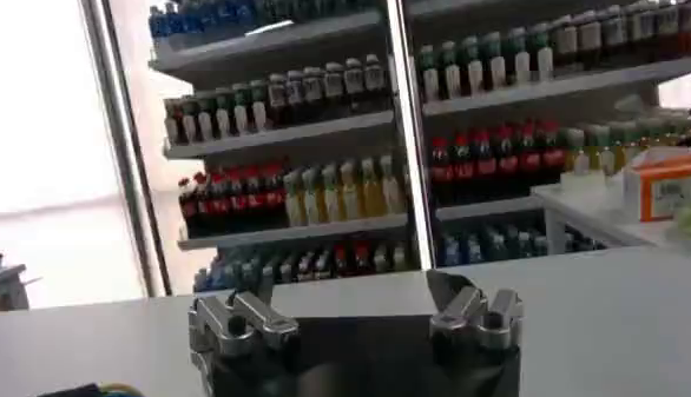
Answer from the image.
Query: Find the distance between the point at (552, 324) and the camera. (Unit: m)
Result: 0.41 meters.
Query: Which is nearer in depth, the point at (0, 147) or the point at (125, 318)?
Result: The point at (125, 318).
Query: What's the z-distance of the point at (4, 116) from the camera in m?
Result: 2.30 meters.
Query: Find which of the point at (357, 90) and the point at (68, 99) lies farther from the camera.
Result: The point at (68, 99).
Query: What distance separates the point at (118, 333) from the camera in m?
Result: 0.55 meters.
Query: How far is the point at (68, 99) away from the point at (125, 318) in m?
Result: 2.18 meters.
Query: Please estimate how far the point at (552, 324) lies from the point at (357, 90). (Unit: m)
Result: 1.10 meters.
